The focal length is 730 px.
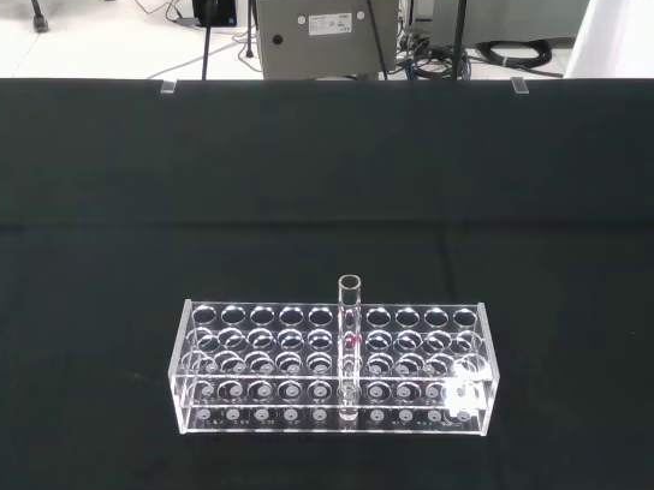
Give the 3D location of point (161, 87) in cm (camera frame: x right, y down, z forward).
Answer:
(-23.4, -22.4, 105.2)

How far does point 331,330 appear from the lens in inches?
23.78

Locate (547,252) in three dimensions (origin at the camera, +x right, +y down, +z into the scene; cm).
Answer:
(23.6, 0.8, 78.3)

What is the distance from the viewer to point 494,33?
2466mm

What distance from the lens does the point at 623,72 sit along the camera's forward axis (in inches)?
65.81

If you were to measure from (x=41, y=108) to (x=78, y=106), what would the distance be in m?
0.048

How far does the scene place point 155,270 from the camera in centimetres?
75.1

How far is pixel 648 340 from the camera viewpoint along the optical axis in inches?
27.01

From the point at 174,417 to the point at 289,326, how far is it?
0.122 metres

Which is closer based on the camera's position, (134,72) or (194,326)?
(194,326)

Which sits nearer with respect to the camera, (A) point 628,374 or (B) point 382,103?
(A) point 628,374

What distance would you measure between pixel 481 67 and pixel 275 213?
1.849 meters

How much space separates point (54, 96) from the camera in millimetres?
1022

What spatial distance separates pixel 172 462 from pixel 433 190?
0.449 metres

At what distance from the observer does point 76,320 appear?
697mm

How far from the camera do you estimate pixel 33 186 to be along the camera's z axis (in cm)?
86.0

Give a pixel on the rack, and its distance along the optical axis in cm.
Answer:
(334, 368), 58.6 cm

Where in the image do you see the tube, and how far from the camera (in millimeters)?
(350, 338), 547 millimeters

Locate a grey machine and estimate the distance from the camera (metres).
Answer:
(325,21), 2.067 metres
